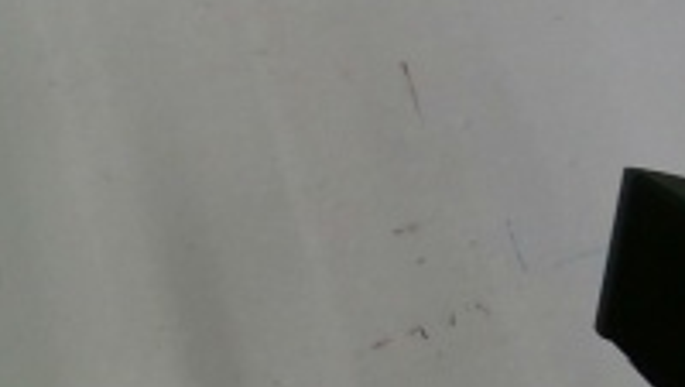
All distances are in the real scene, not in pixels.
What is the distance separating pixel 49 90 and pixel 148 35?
0.104 ft

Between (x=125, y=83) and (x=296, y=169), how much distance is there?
2.09 inches

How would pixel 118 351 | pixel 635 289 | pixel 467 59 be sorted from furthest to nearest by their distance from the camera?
pixel 467 59 → pixel 118 351 → pixel 635 289

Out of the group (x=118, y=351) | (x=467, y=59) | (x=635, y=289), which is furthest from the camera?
(x=467, y=59)

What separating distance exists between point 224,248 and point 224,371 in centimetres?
3.3

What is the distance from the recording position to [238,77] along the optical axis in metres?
0.206

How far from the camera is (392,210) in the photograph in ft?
0.693

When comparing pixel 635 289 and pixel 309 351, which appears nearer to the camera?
pixel 635 289

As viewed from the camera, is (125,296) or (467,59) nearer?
(125,296)

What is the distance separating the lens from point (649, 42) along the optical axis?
9.06 inches

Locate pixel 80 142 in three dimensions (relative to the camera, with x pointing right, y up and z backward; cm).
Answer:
(-7.2, 1.4, -19.5)

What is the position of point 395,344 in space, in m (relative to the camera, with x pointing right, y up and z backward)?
(0.013, -0.040, -0.208)

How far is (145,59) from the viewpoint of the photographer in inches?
7.90

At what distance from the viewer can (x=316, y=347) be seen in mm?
204

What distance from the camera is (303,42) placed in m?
0.210

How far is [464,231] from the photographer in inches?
8.45

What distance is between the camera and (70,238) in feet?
0.633

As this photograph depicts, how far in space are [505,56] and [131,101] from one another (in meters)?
0.106

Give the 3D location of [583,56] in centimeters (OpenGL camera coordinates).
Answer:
(6.7, 3.9, -22.6)

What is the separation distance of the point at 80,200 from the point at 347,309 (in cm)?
7.8

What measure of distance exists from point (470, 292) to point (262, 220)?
0.196ft

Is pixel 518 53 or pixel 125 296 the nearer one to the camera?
pixel 125 296

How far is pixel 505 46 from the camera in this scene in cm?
22.2
